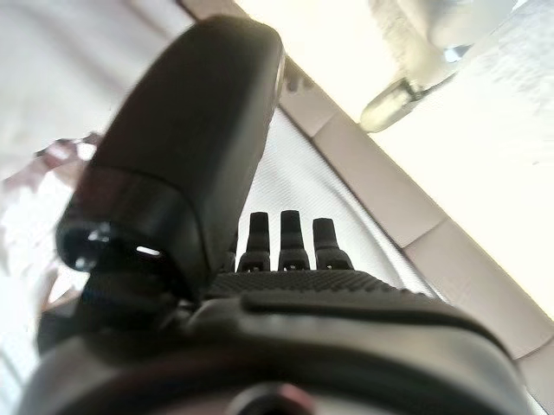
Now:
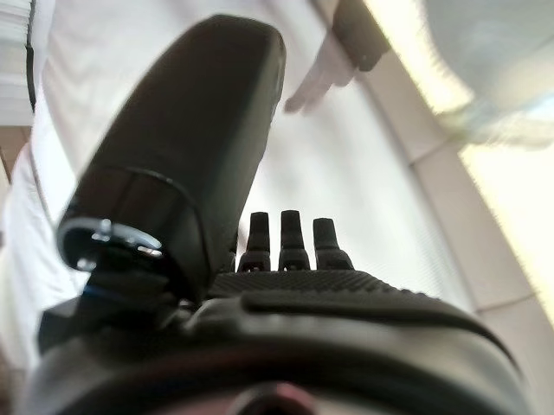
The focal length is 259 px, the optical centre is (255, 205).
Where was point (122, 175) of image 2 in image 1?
on the gripper
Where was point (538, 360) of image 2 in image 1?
[453, 284]
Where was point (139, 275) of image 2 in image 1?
on the gripper
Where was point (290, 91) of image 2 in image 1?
hidden
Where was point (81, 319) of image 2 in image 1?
on the gripper
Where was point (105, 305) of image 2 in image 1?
on the gripper
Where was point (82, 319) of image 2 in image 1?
on the gripper
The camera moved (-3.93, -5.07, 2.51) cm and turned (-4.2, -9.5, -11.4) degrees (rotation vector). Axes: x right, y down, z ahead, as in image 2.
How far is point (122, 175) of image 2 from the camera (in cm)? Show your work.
In image 1: it moves with the camera, so can't triangulate
Estimated depth ≈ 5.2 cm
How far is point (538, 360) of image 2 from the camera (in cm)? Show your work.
In image 1: (453, 284)
Lens distortion: too large to triangulate
Estimated depth ≈ 35.4 cm
